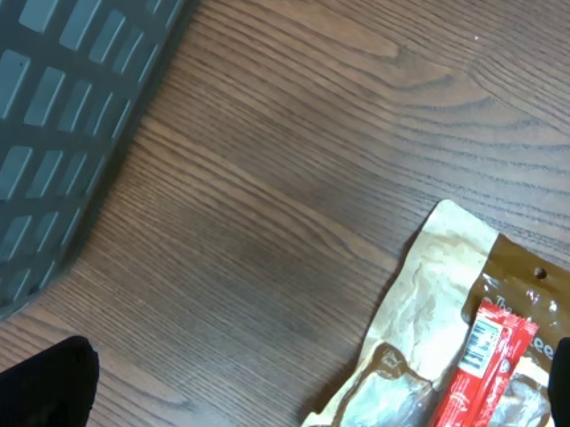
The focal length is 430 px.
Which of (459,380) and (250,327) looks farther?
(250,327)

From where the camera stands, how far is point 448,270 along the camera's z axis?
0.27 meters

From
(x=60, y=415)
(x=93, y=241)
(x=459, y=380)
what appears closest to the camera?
(x=60, y=415)

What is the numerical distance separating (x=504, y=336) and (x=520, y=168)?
10.8cm

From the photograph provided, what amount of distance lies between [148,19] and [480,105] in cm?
20.8

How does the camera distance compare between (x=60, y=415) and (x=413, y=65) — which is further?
(x=413, y=65)

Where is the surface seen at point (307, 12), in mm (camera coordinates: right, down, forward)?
(16, -136, 288)

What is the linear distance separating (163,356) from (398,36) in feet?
0.90

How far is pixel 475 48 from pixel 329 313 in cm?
20.1

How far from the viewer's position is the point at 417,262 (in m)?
0.28

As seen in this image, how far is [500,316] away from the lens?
241mm

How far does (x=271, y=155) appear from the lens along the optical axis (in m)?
0.29

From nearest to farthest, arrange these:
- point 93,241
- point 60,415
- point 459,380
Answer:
point 60,415
point 459,380
point 93,241

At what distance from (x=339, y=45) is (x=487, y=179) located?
0.13m

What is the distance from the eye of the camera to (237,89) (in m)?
0.30

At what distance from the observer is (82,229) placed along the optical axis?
290mm

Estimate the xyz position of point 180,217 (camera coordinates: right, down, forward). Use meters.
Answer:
(-0.072, 0.003, 0.307)

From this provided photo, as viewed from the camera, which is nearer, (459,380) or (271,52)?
(459,380)

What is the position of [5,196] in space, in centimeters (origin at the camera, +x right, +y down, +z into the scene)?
(-12.0, -0.8, 19.4)

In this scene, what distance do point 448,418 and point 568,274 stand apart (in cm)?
12.0

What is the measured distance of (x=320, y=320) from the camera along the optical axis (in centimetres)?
29.3

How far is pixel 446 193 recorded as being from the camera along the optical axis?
10.89 inches

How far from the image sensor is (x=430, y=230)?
0.904 feet
